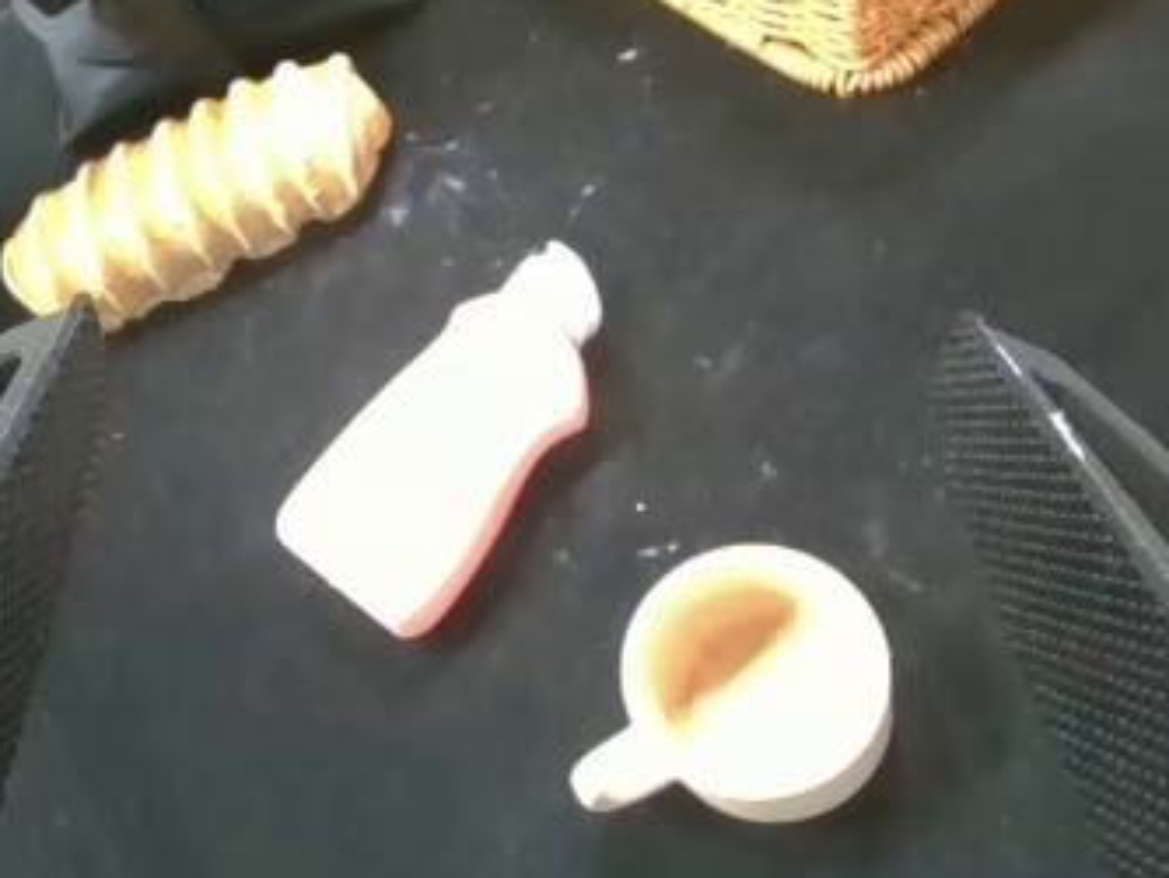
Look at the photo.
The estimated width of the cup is 2 inches.
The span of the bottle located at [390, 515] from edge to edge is 2 inches.
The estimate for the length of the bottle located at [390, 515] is 4 inches.
